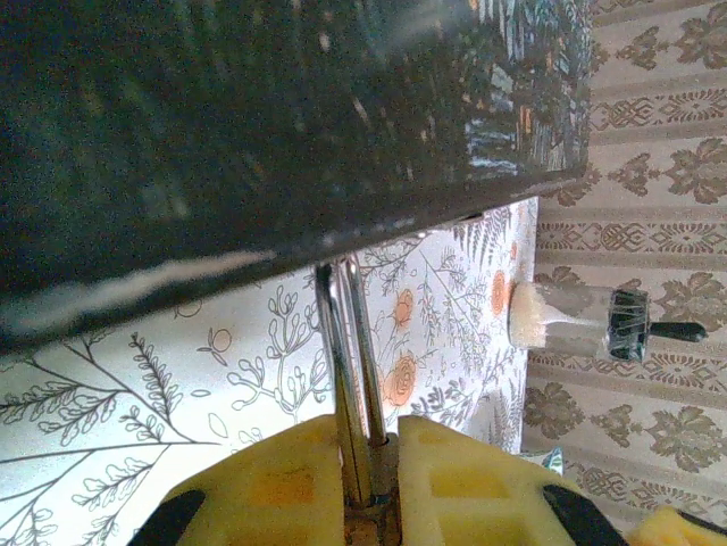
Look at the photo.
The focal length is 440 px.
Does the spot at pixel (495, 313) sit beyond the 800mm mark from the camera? no
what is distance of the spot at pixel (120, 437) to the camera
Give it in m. 0.107m from the camera.
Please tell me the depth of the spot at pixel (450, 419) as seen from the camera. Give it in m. Around 0.300m.
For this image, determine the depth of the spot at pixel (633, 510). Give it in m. I'd say 0.479m.
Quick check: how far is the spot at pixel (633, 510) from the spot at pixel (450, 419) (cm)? Estimated: 33.6cm.
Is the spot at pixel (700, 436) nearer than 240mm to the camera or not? no
